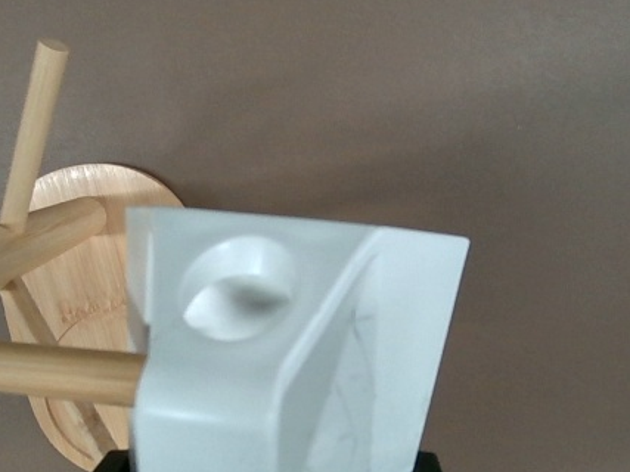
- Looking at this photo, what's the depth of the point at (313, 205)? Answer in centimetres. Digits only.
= 38.2
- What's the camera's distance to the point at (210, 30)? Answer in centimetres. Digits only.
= 35.9
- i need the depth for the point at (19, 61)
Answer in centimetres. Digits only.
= 34.9
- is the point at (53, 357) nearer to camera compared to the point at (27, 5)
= Yes.
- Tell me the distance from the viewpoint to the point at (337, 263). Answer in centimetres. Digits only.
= 11.8
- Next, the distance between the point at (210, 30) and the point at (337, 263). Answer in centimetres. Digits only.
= 28.3
